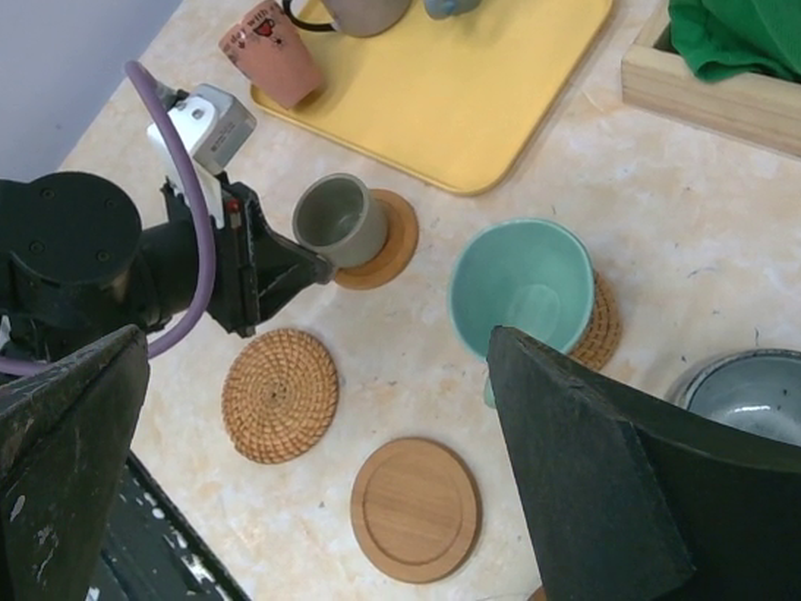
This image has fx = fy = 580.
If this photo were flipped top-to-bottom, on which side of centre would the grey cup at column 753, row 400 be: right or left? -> Right.
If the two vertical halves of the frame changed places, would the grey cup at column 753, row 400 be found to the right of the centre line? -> No.
